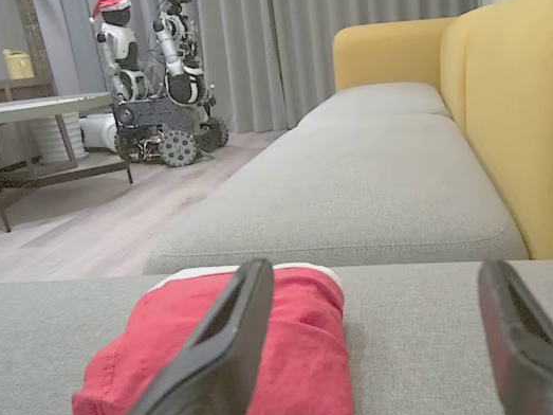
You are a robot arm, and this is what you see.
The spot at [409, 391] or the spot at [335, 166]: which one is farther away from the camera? spot at [335, 166]
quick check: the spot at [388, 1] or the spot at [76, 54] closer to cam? spot at [388, 1]
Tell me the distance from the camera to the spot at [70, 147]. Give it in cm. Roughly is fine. 349
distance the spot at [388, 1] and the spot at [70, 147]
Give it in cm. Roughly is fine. 229
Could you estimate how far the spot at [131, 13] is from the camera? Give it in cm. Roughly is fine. 380
